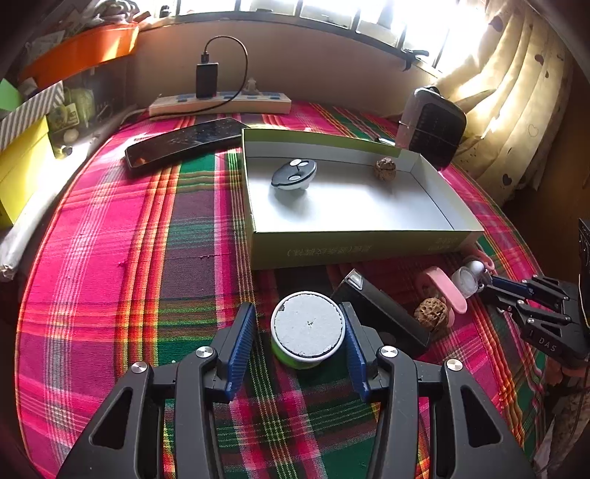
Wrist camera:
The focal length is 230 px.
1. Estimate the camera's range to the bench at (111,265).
Looks like 125 mm.
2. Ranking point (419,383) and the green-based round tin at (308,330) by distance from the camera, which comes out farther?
The green-based round tin at (308,330) is deeper.
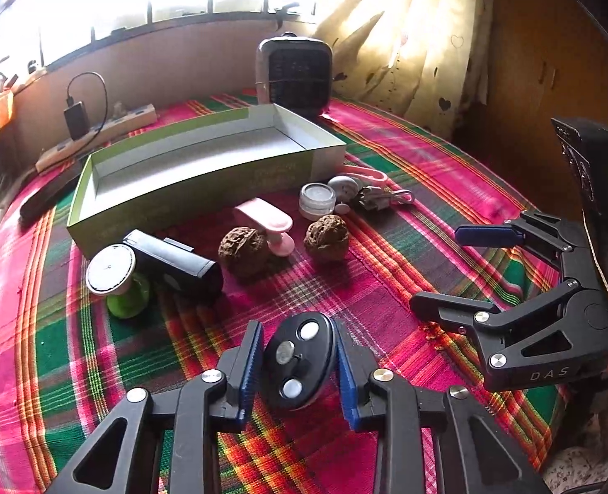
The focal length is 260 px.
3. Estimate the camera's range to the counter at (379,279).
Looks like 160 mm.
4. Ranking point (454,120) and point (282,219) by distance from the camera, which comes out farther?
Point (454,120) is deeper.
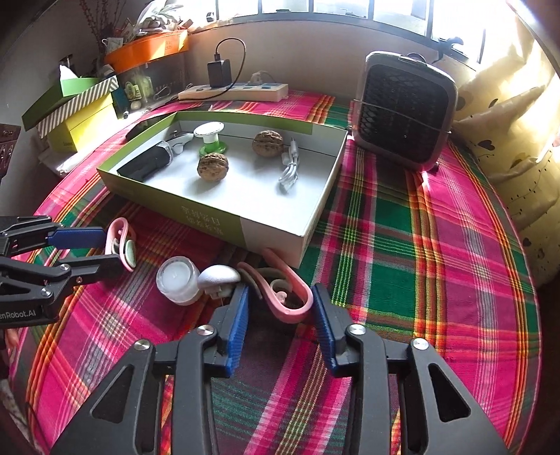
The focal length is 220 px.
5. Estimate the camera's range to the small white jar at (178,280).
Looks like 115 mm.
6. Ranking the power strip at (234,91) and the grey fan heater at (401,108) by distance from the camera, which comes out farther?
The power strip is deeper.
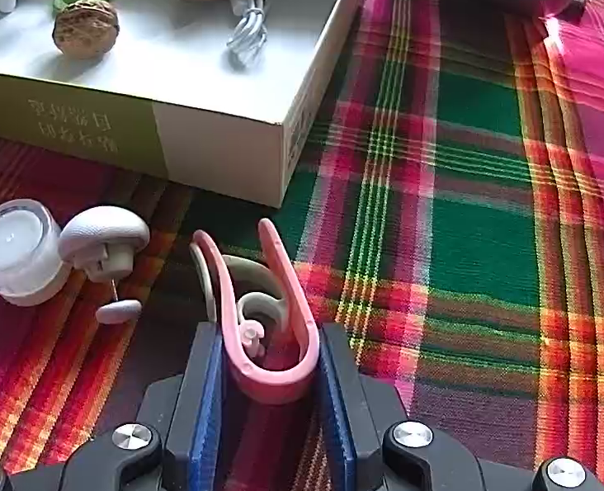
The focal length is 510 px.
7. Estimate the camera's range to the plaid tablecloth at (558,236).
Looks like 159 mm.
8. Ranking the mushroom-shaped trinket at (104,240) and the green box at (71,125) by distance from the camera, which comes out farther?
The green box is deeper.
